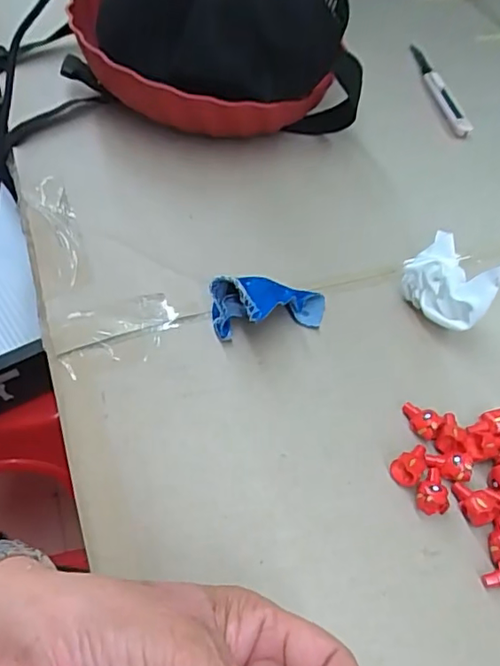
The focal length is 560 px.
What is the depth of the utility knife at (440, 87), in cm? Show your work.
Edges: (409, 46), (467, 136)
Actual span across the line of sight: about 10.9 cm
Span in the image = sqrt((467 - 409)^2 + (136 - 46)^2) = 107 px
Depth = focal length * actual span / span in the image = 560 * 10.9 / 107 = 57.0 cm
